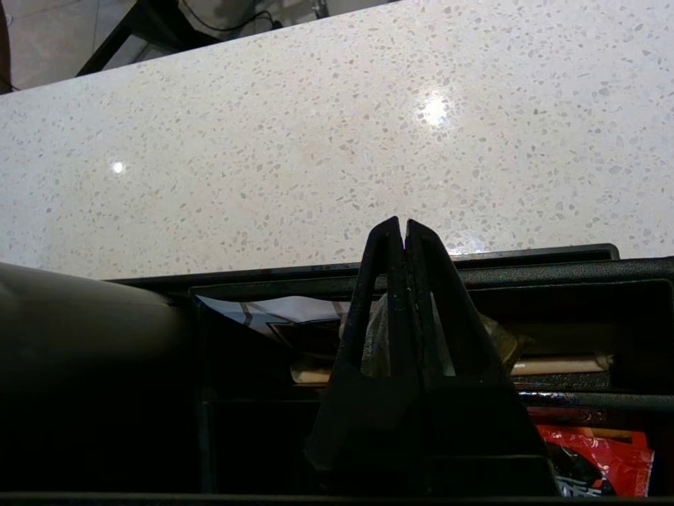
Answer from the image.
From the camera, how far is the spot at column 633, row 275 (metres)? Roughly 0.124 metres from the viewpoint.
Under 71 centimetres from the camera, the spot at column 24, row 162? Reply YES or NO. YES
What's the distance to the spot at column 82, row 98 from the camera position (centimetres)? Depth: 35.5 centimetres.
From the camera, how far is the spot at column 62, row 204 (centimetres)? The depth is 33.2 centimetres.
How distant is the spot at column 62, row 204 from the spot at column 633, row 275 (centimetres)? Estimated: 34.8 centimetres.
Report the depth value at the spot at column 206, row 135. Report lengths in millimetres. About 314 millimetres from the camera.
